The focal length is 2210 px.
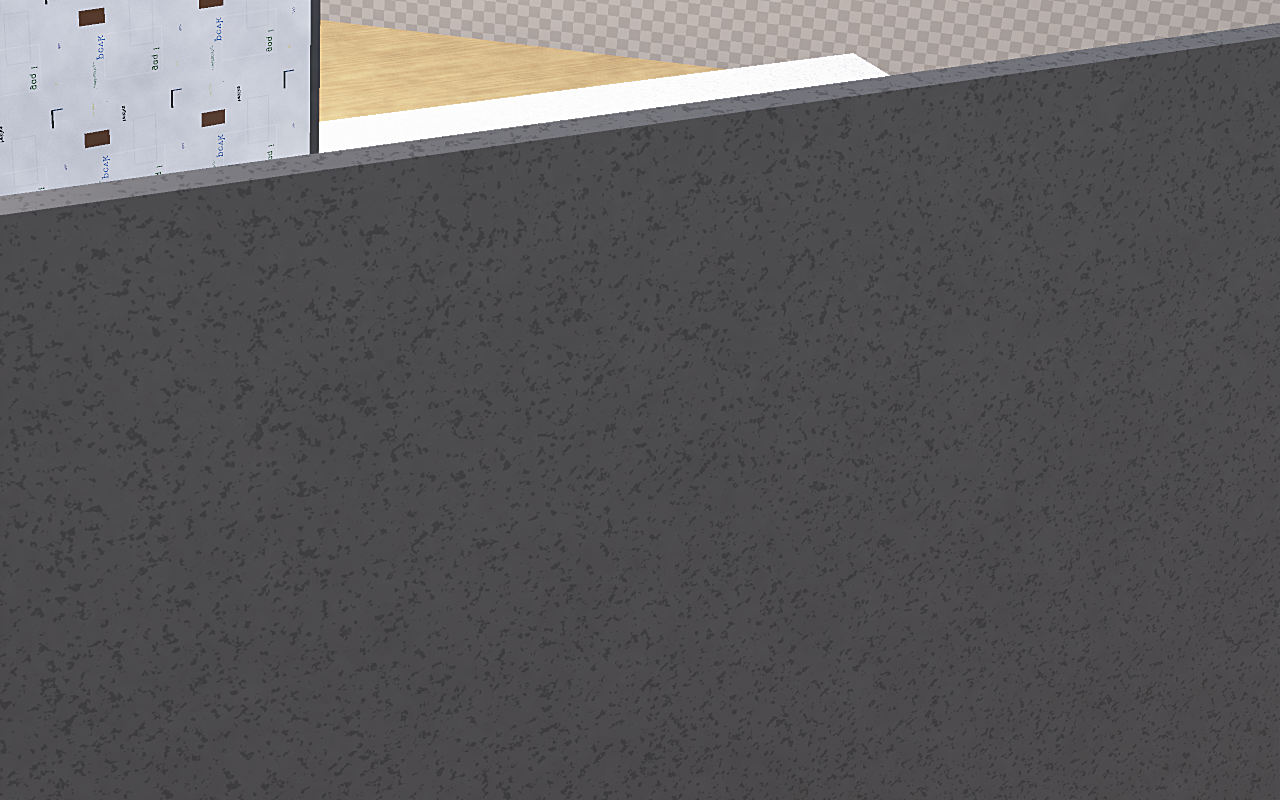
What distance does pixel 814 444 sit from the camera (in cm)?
130.7

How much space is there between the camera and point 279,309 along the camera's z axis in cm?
108.1

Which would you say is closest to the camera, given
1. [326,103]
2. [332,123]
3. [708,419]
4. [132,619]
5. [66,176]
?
[132,619]

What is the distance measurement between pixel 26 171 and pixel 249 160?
0.604 feet

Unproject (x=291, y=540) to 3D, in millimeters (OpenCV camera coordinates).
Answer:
(-181, 73, 1149)

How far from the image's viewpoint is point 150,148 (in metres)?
1.68

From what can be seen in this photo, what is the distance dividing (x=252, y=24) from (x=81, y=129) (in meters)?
0.15

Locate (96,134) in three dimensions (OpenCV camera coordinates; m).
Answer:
(-0.406, -0.199, 1.651)

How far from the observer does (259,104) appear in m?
1.73

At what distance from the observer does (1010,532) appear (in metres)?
1.43

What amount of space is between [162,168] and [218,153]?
48mm

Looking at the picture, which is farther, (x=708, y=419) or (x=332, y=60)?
(x=332, y=60)

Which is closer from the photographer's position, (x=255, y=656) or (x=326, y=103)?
(x=255, y=656)

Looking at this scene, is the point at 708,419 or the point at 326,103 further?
the point at 326,103

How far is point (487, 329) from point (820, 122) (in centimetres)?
21.5

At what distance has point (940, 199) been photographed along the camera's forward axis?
126.6 cm

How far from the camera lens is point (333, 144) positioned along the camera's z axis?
7.665ft

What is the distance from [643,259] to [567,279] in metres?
0.05

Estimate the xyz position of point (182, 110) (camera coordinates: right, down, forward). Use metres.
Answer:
(-0.349, -0.221, 1.686)

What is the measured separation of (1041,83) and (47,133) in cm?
75.9

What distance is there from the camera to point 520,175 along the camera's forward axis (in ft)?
3.66

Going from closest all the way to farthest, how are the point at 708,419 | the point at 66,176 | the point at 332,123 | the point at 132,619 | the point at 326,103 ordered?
the point at 132,619
the point at 708,419
the point at 66,176
the point at 332,123
the point at 326,103

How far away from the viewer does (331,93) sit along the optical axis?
4521mm
